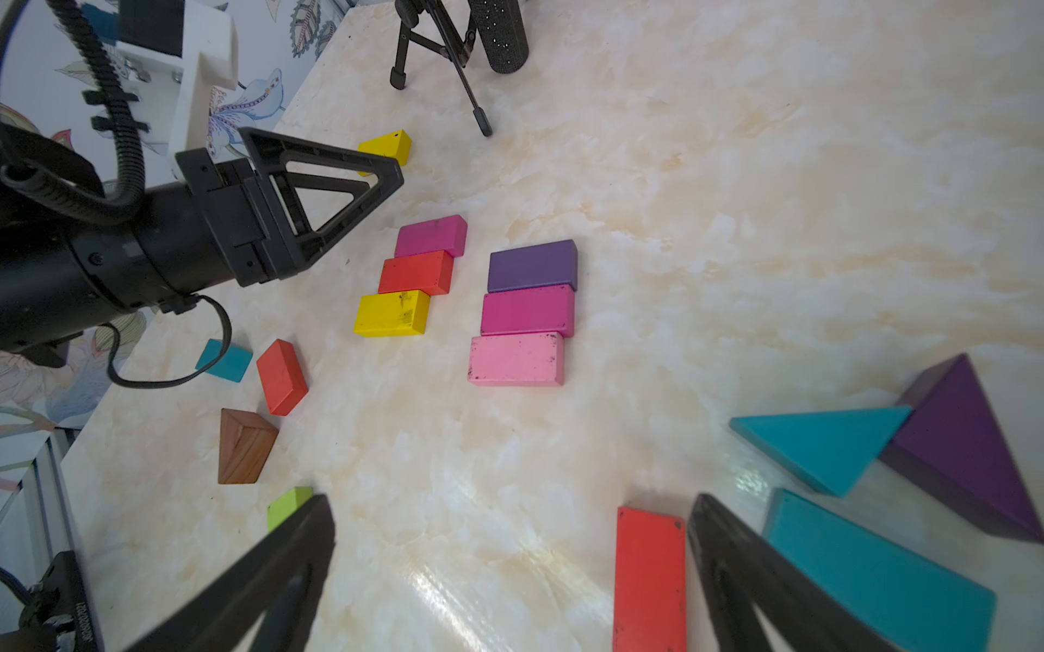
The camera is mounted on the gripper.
The purple block at column 538, row 265 measures 28 millimetres across.
Of the two, the purple block at column 538, row 265 and the red block at column 650, row 535, the one nearest the camera is the red block.
Measured along its longest side, the purple block at column 538, row 265 is about 62 millimetres.
Measured from the camera, the pink brick at column 513, row 361 is 226 millimetres away.
